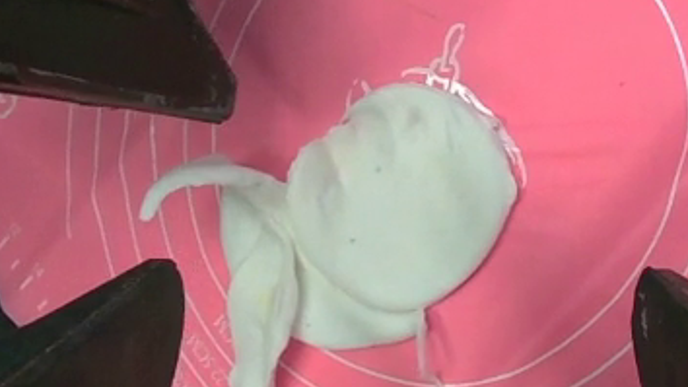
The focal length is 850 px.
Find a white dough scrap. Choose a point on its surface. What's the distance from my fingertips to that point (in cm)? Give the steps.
Where the fingertips would meet: at (405, 283), depth ≈ 14.9 cm
White dough scrap: at (358, 240), depth ≈ 24.4 cm
Forward = object depth - fingertip depth = 24.4 - 14.9 = 9.5 cm
Right of the fingertips ≈ -1.6 cm
Down from the fingertips ≈ -0.1 cm
Distance = sqrt(forward^2 + right^2 + down^2) = sqrt(9.5^2 + (-1.6)^2 + (-0.1)^2) = 9.6 cm
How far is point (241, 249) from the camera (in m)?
0.259
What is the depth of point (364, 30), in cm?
25.5
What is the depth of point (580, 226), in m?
0.230
